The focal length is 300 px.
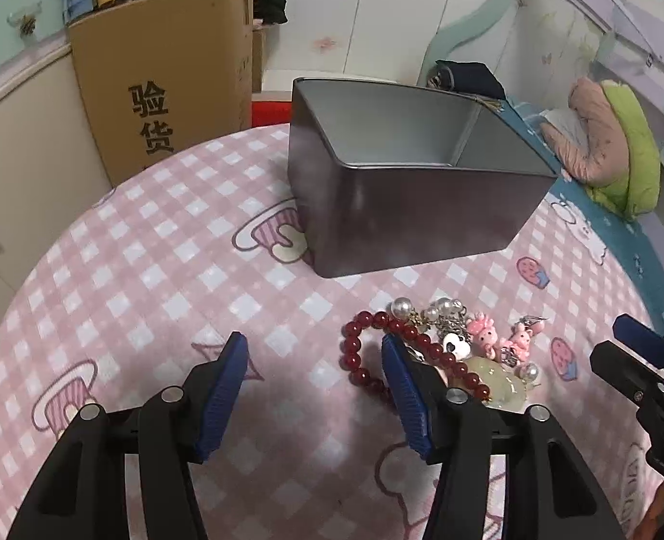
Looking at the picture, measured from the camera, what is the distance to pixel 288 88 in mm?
1003

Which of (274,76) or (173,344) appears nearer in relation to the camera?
(173,344)

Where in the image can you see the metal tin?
[413, 220]

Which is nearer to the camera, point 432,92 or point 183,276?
point 183,276

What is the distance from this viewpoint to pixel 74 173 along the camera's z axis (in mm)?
557

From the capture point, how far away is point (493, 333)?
134 mm

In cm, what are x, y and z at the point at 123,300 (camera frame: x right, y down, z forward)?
(-10.7, 1.7, 12.6)

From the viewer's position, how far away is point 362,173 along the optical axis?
101 mm

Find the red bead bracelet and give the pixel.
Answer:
(367, 350)

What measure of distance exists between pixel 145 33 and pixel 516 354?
814mm

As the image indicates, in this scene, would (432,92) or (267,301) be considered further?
(432,92)

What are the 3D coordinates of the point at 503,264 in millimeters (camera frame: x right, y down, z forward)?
(117, -3, 179)

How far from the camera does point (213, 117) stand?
0.647 m

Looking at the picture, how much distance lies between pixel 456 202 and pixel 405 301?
0.174 ft

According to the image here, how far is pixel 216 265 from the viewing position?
0.484 feet

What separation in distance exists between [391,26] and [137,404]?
5.006 feet

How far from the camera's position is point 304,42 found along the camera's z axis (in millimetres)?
1057

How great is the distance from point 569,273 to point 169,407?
26.9cm

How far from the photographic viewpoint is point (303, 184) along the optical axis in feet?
0.506
